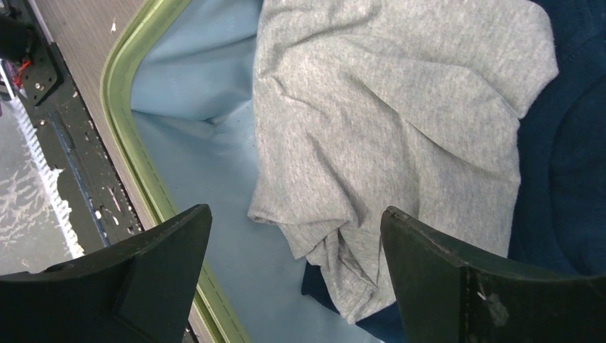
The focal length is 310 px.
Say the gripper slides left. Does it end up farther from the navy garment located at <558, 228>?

yep

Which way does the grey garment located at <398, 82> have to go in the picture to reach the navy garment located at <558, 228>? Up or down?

down

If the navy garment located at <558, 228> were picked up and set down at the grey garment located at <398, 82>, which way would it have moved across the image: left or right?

left

